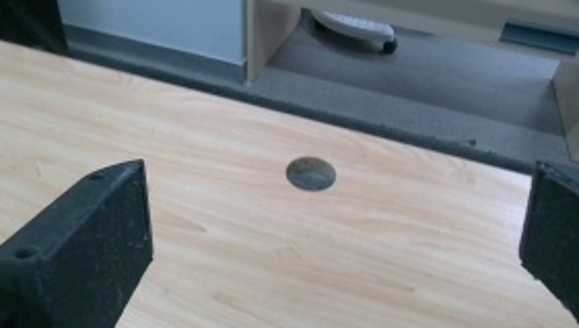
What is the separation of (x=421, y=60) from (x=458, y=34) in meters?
0.575

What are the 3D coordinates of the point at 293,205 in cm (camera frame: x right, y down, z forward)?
(0.4, 3.7, 41.1)

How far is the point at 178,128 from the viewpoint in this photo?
1.585ft

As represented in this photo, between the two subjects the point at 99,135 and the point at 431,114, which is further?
the point at 431,114

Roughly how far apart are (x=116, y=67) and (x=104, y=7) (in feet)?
0.734

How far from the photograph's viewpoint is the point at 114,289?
0.082 metres

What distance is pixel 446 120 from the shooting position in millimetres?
1573

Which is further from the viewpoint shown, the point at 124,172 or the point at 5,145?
the point at 5,145

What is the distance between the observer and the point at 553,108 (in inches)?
66.26

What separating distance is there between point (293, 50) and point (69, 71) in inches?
55.34

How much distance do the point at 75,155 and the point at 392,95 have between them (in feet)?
4.538

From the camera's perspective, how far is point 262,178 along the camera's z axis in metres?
0.435

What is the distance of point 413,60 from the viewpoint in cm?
188.7

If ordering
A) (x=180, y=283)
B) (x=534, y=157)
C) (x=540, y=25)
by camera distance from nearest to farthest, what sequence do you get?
(x=180, y=283)
(x=540, y=25)
(x=534, y=157)

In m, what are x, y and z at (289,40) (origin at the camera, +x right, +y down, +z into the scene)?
(0.001, -0.544, 1.954)

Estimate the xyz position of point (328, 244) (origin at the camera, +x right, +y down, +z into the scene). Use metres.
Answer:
(0.033, 0.068, 0.380)

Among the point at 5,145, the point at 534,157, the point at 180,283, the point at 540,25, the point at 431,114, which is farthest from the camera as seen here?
the point at 431,114

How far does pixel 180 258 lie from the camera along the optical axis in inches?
14.16

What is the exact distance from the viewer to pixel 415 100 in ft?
5.443

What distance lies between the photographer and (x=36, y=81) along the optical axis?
53.7 cm

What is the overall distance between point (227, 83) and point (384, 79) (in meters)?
0.612

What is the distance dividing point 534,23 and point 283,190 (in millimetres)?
1148

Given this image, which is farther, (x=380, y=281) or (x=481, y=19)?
(x=481, y=19)
